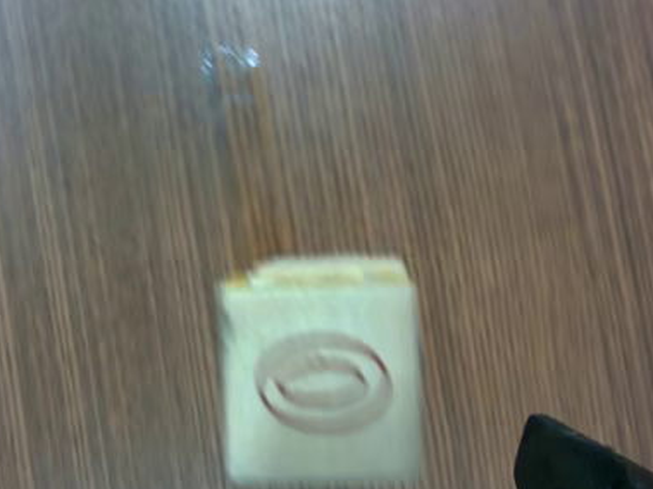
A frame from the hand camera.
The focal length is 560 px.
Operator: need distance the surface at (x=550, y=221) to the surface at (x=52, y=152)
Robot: 0.157 metres
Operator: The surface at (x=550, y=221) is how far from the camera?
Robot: 0.182 metres
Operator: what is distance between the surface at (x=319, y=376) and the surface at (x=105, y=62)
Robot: 0.134 metres
